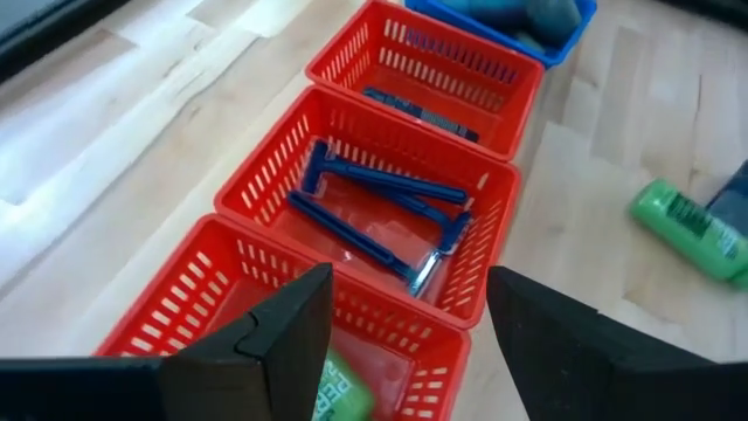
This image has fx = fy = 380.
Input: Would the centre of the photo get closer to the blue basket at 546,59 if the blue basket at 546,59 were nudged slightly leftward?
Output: yes
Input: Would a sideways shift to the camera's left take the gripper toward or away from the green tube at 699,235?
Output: away from
